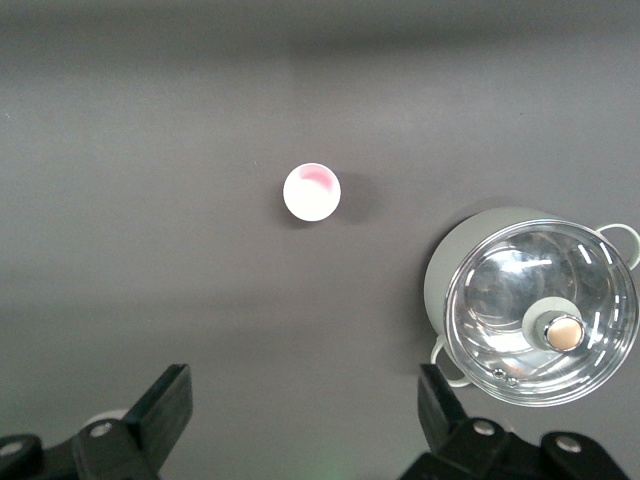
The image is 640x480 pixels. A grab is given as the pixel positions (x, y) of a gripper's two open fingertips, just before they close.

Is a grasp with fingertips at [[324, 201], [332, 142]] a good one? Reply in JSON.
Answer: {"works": false, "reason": "finger_hits_object"}

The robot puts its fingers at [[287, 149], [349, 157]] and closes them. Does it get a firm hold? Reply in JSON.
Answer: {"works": false, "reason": "slips"}

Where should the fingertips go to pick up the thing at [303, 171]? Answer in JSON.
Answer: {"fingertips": [[289, 170], [334, 213]]}

